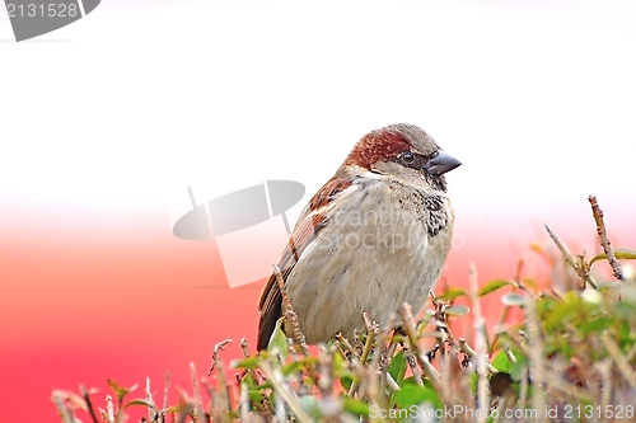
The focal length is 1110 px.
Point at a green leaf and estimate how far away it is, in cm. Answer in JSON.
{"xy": [416, 396], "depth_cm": 45.5}
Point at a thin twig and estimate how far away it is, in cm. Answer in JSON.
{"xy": [480, 344], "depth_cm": 44.9}
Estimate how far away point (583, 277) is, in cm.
51.4
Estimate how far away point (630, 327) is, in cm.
42.6
